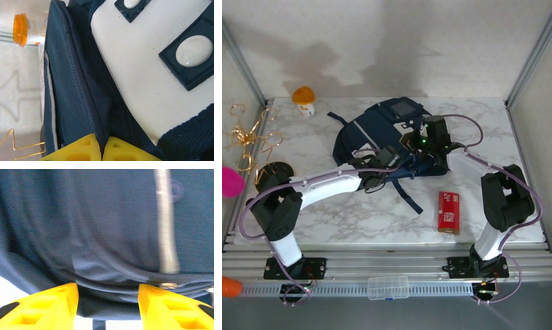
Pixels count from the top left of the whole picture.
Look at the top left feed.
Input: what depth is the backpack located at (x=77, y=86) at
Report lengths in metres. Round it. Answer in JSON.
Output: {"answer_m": 0.10}
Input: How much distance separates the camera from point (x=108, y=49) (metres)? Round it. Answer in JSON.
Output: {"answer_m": 0.11}
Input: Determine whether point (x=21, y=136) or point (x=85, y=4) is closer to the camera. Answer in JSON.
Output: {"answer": "point (x=85, y=4)"}
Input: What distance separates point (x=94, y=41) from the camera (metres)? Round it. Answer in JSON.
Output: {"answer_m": 0.13}
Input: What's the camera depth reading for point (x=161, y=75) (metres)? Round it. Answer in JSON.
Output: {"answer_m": 0.08}
